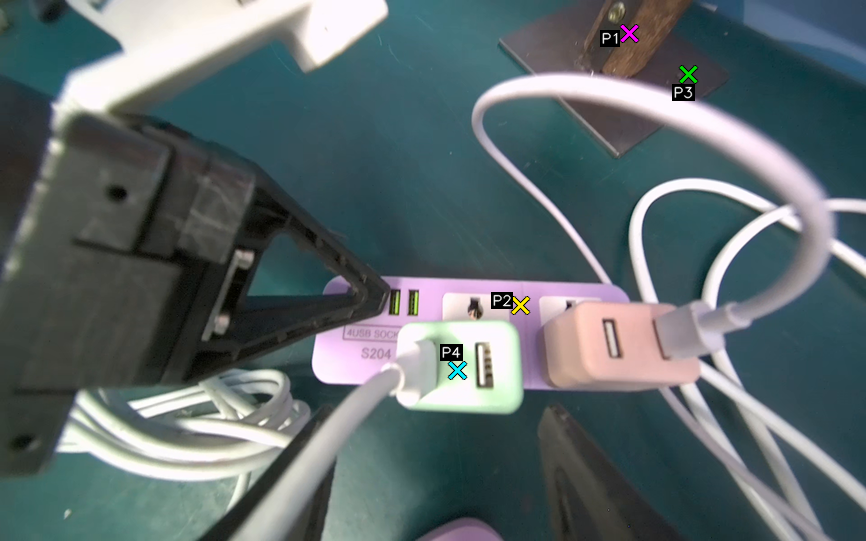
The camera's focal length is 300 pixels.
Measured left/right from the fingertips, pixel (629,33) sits 13.6 centimeters to the right.
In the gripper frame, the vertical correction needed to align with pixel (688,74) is 10.0 centimeters up.
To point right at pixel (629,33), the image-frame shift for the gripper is up.
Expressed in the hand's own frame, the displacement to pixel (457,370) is 0.3 centimeters to the right, 0.3 centimeters up and 1.9 centimeters forward.
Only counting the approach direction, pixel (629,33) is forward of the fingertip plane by 20.3 centimeters.
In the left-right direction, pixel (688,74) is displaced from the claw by 21.8 centimeters to the right.
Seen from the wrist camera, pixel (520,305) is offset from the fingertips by 4.0 centimeters to the right.
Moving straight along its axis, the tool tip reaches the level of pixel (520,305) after 6.8 centimeters.
